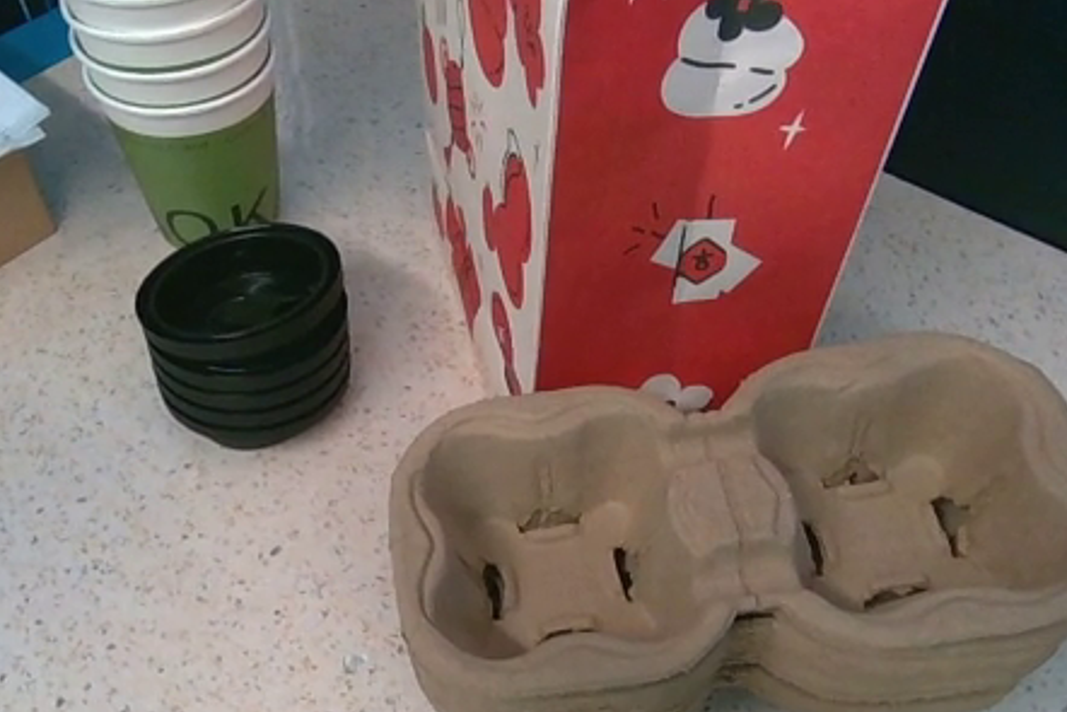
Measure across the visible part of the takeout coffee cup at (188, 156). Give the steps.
Physical size ≈ 7.1 cm
Edge pixels: (130, 163), (276, 147)
Apparent size = √((276 − 130)² + (163 − 147)²) = 147 px
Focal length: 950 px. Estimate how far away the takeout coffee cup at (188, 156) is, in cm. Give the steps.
Depth = focal length × physical size / apparent size = 950 × 7.1 / 147 = 45.9 cm
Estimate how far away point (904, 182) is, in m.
0.533
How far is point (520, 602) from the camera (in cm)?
32.6
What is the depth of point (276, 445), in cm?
44.0
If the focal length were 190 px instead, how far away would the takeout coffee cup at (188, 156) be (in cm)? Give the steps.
Depth = focal length × physical size / apparent size = 190 × 7.1 / 147 = 9.2 cm
